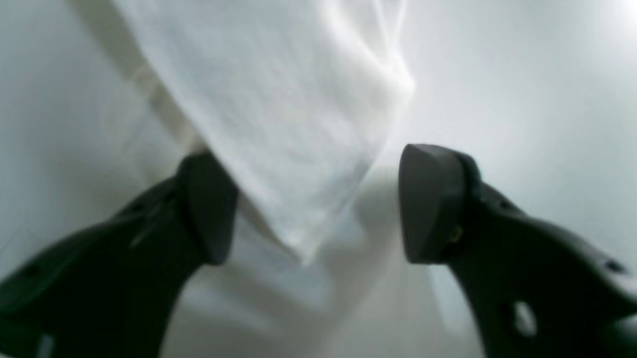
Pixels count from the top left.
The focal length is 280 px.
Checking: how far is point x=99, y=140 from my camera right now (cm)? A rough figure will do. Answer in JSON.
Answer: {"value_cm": 12}
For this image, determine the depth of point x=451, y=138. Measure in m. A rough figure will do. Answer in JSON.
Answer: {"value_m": 0.12}
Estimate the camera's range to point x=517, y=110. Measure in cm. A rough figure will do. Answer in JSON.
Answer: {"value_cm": 12}
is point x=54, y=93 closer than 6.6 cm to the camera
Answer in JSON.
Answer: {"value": false}
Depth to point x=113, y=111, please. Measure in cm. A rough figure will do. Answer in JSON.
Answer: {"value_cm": 12}
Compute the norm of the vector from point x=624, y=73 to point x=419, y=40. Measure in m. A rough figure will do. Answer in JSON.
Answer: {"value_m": 0.10}
